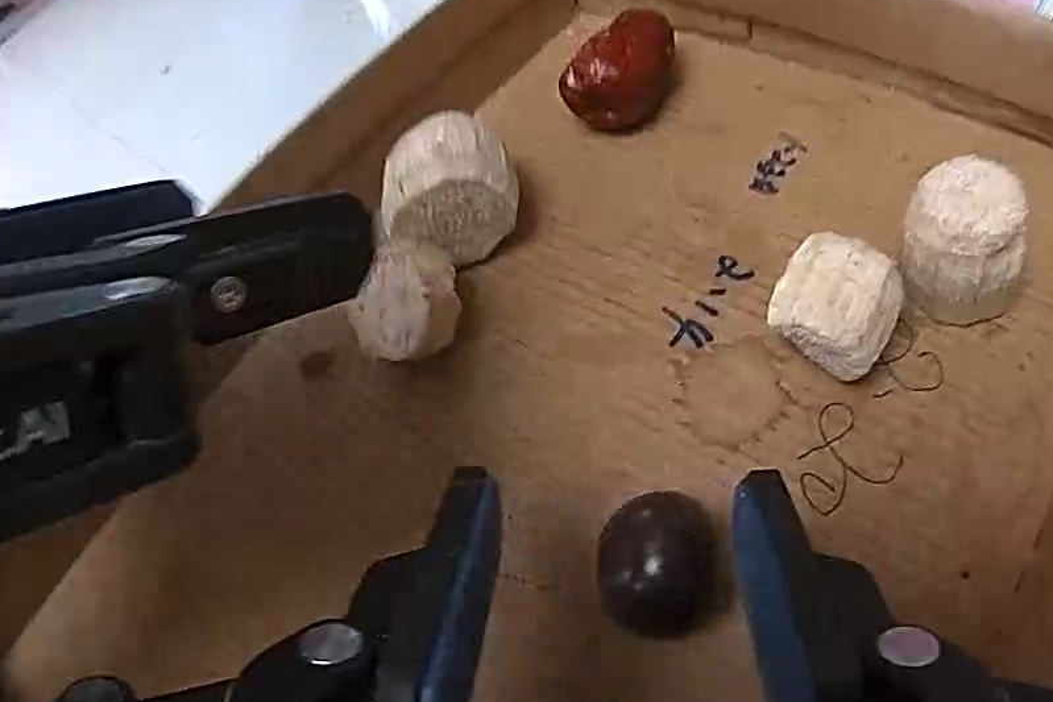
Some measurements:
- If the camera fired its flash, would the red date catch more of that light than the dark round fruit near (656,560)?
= no
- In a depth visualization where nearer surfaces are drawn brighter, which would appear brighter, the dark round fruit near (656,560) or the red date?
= the dark round fruit
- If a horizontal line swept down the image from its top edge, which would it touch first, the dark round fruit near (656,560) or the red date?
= the red date
